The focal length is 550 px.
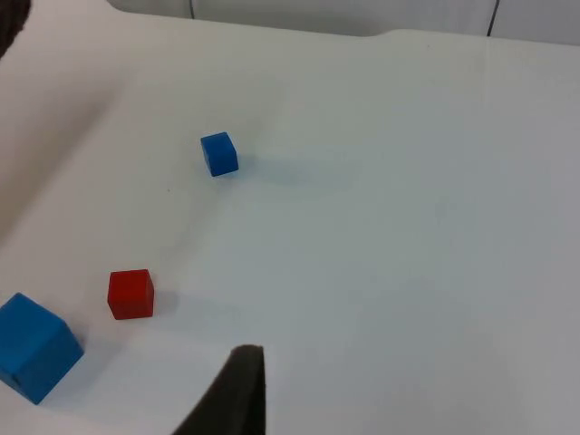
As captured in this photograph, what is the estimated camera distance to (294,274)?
47.3 cm

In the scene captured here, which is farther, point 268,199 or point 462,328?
point 268,199

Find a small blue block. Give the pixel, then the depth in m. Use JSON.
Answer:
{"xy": [217, 153], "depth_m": 0.533}

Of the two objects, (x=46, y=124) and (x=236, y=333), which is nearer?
(x=236, y=333)

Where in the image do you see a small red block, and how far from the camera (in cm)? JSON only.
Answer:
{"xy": [130, 294], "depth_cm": 42.7}

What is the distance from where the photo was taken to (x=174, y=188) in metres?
0.544

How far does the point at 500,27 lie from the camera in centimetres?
70.9

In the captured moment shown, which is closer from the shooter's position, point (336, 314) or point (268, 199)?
point (336, 314)

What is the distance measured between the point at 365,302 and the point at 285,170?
0.172m

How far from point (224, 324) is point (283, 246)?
0.305 feet

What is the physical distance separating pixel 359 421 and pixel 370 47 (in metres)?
0.482

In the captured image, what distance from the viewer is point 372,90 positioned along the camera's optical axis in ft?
2.101

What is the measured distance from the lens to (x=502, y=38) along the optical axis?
0.715 meters

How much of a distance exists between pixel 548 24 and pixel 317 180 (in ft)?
1.286

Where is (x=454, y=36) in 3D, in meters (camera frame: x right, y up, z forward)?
(0.211, 0.251, 0.710)

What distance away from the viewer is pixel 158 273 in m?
0.476

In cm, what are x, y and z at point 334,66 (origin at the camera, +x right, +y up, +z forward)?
(5.6, 20.3, 67.3)

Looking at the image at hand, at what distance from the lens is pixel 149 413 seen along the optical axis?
396 mm

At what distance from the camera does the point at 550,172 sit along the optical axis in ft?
1.792
